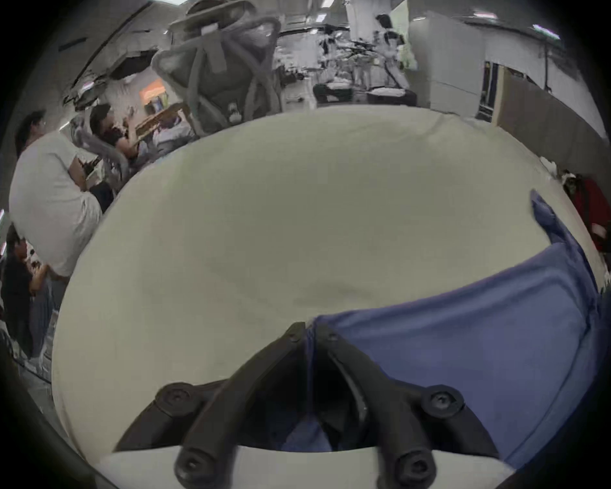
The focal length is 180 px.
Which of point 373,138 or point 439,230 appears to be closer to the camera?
point 439,230

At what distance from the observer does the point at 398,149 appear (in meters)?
0.302

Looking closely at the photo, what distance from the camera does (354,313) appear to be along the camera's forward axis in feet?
0.461

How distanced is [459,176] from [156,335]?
1.659ft

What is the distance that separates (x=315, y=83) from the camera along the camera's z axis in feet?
7.918

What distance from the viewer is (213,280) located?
0.610 feet

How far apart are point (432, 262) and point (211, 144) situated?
67.9cm

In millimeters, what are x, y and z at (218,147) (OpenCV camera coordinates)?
(-265, -294, 470)

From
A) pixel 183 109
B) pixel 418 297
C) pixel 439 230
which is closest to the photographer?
pixel 418 297

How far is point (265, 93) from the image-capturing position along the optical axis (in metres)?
0.698

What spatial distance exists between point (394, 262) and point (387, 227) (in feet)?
0.149

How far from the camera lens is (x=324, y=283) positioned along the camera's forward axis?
16.5 cm

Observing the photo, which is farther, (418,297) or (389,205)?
(389,205)

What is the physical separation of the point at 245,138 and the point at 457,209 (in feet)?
1.747

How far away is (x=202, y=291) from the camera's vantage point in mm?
179

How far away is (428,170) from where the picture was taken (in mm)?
250

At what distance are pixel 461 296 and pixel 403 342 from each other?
0.252 feet

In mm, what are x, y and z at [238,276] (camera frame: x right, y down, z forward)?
(-70, 34, 184)

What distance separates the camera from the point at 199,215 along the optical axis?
266 millimetres

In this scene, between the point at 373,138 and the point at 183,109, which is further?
the point at 183,109

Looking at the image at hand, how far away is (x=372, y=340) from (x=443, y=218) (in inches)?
6.84

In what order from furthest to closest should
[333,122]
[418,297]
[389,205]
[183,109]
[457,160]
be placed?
[183,109]
[333,122]
[457,160]
[389,205]
[418,297]

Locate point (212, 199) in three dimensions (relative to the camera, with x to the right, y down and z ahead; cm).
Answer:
(-16.1, -7.8, 28.7)
